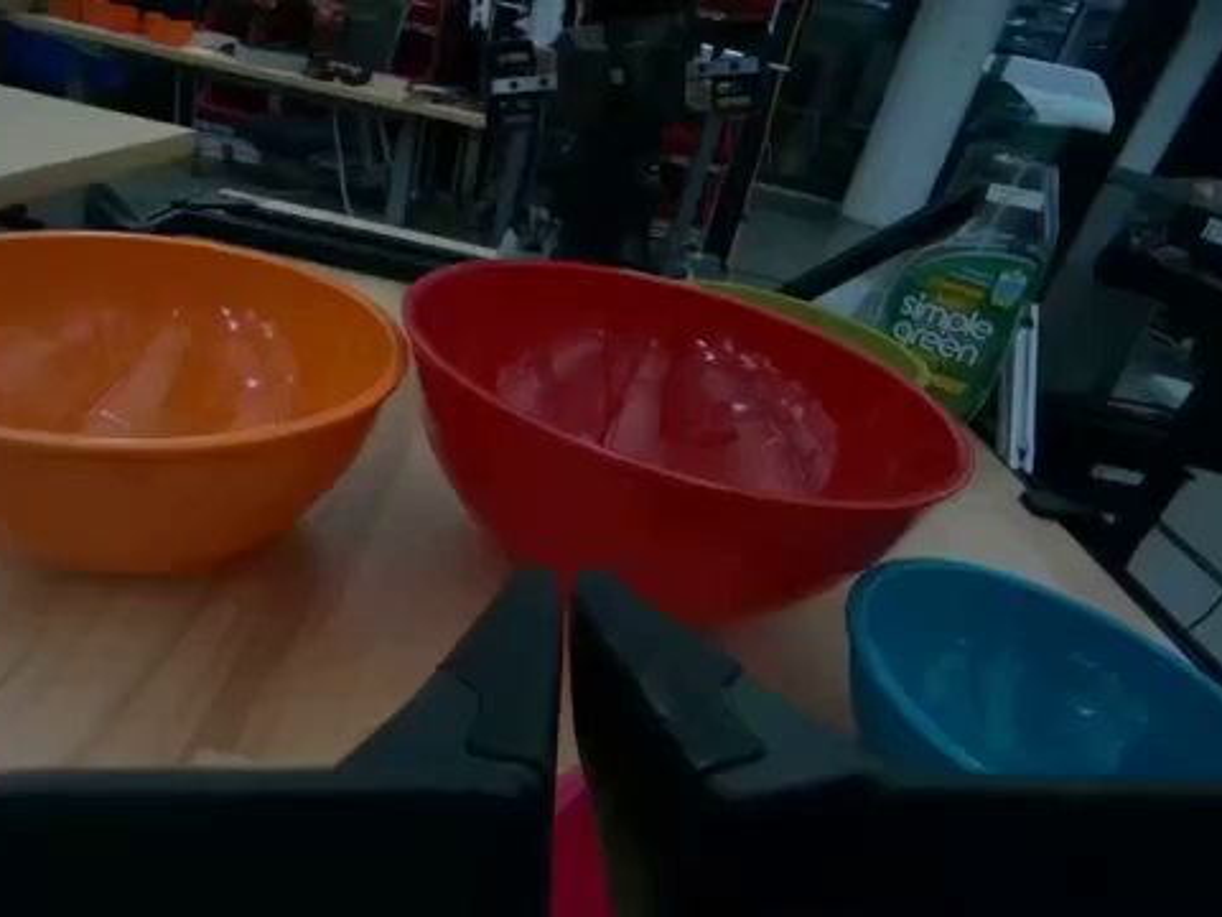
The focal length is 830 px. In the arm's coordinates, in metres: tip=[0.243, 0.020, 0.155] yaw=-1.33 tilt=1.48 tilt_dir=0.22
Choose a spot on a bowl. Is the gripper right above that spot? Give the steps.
Bowl: pixel (115, 390)
Spot straight below the gripper: below the image
Gap right in the image ≈ -0.177 m
Gap up in the image ≈ 0.270 m
Image right, in the arm's axes = (cos(yaw), sin(yaw)) = (cos(-1.33), sin(-1.33)) = (0.238, -0.971)
Image up, in the arm's axes = (-sin(yaw), cos(yaw)) = (0.971, 0.238)
Move = gap right × image right + gap up × image up = -0.177 × (0.238, -0.971) + 0.270 × (0.971, 0.238) = (0.220, 0.236) m
New position = tip + move = (0.243, 0.020) + (0.220, 0.236) = (0.463, 0.256) m
Length of the move = √(0.220² + 0.236²) = 0.323 m
Lined up (within 0.02 m)? 0.323 ≥ 0.02, so no
